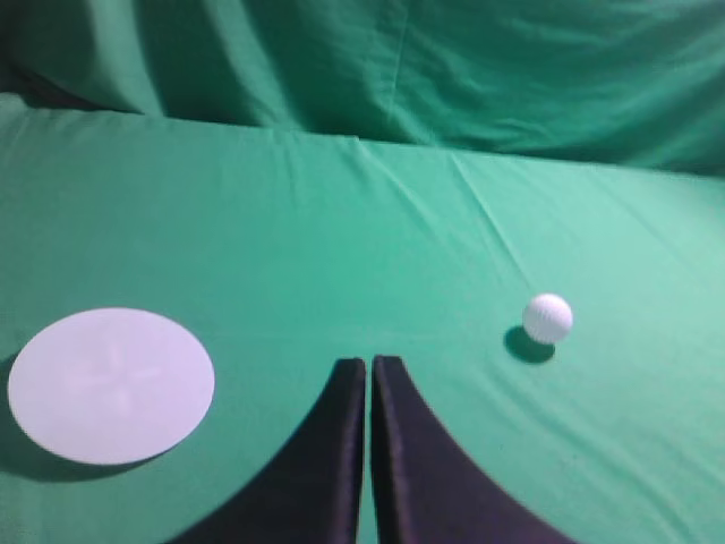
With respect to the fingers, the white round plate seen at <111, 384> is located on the left.
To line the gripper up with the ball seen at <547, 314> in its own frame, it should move 148 mm right and 139 mm down.
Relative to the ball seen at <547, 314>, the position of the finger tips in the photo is lower.
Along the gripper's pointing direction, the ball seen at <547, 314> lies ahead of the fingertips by 310 mm.
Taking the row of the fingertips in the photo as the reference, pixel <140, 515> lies below it.
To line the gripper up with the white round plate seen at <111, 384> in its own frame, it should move 160 mm left and 129 mm down.
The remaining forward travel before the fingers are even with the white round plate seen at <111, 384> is 195 mm.
